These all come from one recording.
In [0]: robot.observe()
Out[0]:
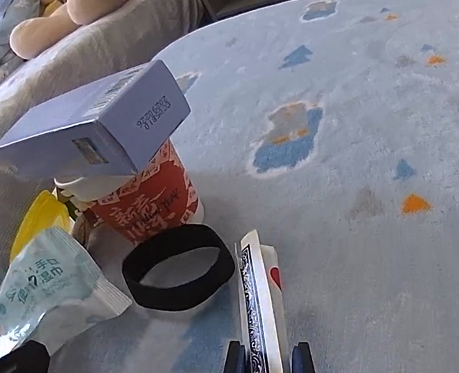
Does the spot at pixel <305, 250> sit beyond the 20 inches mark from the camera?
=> No
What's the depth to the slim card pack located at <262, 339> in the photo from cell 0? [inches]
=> 4.4 inches
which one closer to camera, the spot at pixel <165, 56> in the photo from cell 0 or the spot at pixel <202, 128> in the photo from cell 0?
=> The spot at pixel <202, 128> in the photo from cell 0
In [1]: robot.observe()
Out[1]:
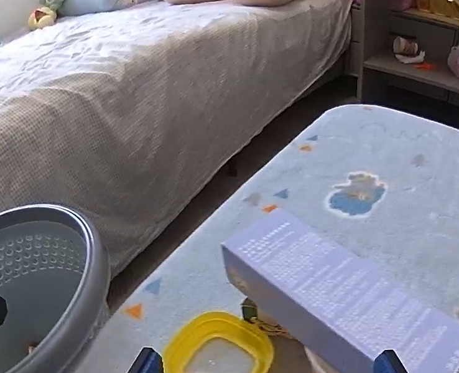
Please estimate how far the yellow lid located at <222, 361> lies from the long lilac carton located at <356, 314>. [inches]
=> 5.5 inches
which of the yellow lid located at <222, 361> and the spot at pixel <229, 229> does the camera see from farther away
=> The spot at pixel <229, 229>
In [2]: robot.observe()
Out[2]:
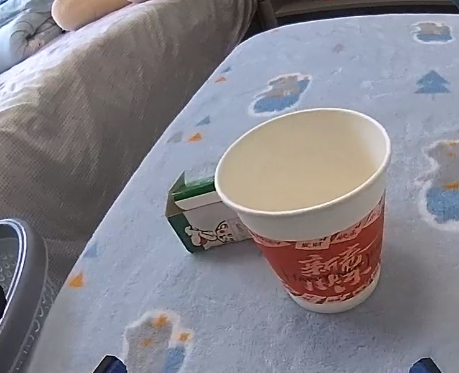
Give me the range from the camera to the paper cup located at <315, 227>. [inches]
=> 5.2 inches
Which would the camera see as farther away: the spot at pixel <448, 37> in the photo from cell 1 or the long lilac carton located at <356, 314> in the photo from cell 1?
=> The spot at pixel <448, 37> in the photo from cell 1
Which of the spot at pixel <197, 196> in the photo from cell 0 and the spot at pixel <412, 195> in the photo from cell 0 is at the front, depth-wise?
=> The spot at pixel <412, 195> in the photo from cell 0
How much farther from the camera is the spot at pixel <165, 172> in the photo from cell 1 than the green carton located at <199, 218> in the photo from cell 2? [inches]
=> 26.6 inches
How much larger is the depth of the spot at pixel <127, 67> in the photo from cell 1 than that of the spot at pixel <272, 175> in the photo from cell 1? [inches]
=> 11.9 inches
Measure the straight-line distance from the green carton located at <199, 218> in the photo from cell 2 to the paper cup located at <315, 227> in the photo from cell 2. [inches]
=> 4.2 inches
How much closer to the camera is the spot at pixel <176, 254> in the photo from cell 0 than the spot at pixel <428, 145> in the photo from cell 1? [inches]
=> 9.7 inches
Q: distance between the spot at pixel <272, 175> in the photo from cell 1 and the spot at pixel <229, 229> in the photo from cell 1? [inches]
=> 4.0 inches
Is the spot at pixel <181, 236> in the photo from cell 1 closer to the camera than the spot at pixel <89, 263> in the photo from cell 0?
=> No
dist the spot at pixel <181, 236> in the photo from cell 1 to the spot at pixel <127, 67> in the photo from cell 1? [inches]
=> 19.0 inches
